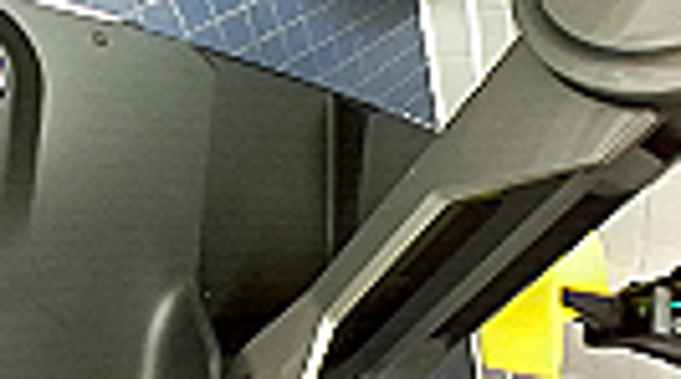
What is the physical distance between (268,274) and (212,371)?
133mm

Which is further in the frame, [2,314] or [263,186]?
[263,186]

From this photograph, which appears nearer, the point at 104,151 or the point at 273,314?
the point at 104,151

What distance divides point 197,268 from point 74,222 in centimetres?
12.2

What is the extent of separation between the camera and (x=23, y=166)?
27.0 cm

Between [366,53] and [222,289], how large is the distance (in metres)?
0.59

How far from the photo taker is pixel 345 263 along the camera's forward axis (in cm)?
30.8

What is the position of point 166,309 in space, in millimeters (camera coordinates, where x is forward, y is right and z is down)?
(340, -134, 92)

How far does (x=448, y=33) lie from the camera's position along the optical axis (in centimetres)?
95.5

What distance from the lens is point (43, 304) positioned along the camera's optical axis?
281 mm

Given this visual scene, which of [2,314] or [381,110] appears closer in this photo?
[2,314]

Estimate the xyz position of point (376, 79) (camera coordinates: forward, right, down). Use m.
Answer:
(0.897, 0.067, -0.209)

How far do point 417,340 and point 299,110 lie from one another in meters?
0.28

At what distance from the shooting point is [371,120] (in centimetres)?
50.6

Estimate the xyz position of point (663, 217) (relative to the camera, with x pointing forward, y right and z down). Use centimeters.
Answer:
(93.8, 63.2, 5.7)

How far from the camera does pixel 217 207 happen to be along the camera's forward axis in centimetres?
41.0

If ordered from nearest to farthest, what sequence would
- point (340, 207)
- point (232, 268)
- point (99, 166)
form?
point (99, 166)
point (232, 268)
point (340, 207)

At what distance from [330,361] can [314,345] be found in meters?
0.02

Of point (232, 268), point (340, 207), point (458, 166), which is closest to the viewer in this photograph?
point (458, 166)

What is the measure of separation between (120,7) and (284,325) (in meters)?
0.45

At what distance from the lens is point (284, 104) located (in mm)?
475

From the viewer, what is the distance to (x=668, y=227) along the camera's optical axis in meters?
0.94

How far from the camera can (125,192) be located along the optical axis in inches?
12.52
